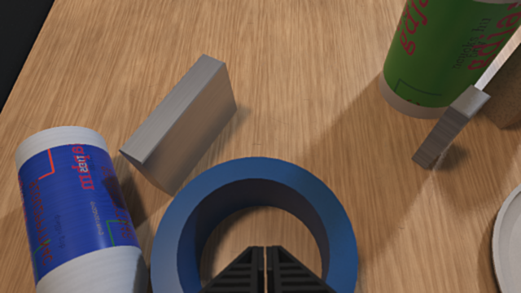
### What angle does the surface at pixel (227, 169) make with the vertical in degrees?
90°.

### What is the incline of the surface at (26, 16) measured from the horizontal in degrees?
90°.

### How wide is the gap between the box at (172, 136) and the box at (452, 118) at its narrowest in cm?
13.3 centimeters.

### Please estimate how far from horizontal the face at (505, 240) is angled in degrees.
22°.

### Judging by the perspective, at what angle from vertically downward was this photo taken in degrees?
29°.

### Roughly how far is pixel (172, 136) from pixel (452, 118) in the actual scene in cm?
15.8 centimeters.

